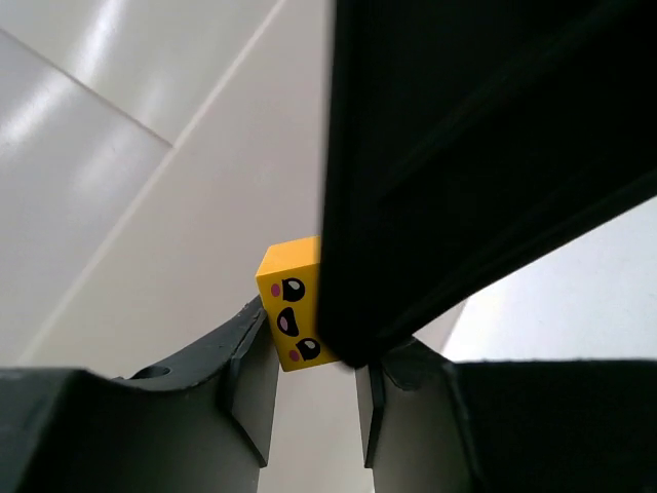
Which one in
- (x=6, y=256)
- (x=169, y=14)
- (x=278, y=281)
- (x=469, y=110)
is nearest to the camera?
(x=469, y=110)

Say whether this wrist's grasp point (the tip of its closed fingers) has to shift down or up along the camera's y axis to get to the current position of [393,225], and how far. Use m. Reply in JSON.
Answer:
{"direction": "up", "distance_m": 0.021}

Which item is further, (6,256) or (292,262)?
(6,256)

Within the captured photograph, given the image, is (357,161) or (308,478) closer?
(357,161)

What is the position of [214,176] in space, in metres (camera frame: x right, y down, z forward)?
(-0.169, -0.110, 0.578)

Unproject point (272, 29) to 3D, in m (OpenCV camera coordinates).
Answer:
(-0.087, -0.328, 0.587)

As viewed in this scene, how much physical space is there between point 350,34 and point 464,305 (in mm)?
701

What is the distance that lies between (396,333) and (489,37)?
0.06 meters

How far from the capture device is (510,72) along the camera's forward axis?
0.06 metres

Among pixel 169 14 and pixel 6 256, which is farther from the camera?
pixel 169 14

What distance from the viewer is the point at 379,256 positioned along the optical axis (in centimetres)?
7.8

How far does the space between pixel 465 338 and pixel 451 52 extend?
2.155 ft

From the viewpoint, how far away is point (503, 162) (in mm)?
67

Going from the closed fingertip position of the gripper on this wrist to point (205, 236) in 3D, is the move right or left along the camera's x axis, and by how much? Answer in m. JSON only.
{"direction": "left", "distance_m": 0.173}

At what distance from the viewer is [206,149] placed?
1.885ft

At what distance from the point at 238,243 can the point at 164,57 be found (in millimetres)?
286

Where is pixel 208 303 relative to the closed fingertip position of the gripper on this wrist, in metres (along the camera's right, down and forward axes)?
(-0.168, 0.057, 0.421)

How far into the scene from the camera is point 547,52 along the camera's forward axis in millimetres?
60

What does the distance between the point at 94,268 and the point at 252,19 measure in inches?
16.41

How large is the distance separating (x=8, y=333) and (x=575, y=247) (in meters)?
0.80

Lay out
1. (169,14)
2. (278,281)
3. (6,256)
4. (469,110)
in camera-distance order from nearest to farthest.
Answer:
(469,110), (278,281), (6,256), (169,14)

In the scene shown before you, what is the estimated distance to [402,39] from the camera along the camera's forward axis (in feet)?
0.21

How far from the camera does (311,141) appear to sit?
0.62 meters

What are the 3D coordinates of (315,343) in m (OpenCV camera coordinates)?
(-0.004, 0.025, 0.112)

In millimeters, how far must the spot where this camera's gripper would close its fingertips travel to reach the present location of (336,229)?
75

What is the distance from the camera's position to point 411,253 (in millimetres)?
76

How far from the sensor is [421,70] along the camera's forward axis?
6.5 centimetres
